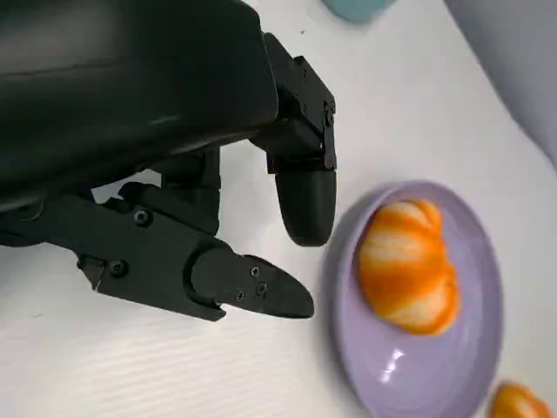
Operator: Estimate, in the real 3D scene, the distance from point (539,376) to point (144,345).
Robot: approx. 43 centimetres
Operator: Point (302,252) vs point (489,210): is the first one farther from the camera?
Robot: nope
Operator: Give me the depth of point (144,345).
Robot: approx. 18 centimetres
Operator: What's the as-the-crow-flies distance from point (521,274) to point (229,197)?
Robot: approx. 36 centimetres
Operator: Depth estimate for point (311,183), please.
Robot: approx. 14 centimetres
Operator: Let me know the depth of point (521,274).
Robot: approx. 39 centimetres
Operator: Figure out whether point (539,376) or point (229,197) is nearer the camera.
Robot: point (229,197)
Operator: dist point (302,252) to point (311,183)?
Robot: approx. 11 centimetres
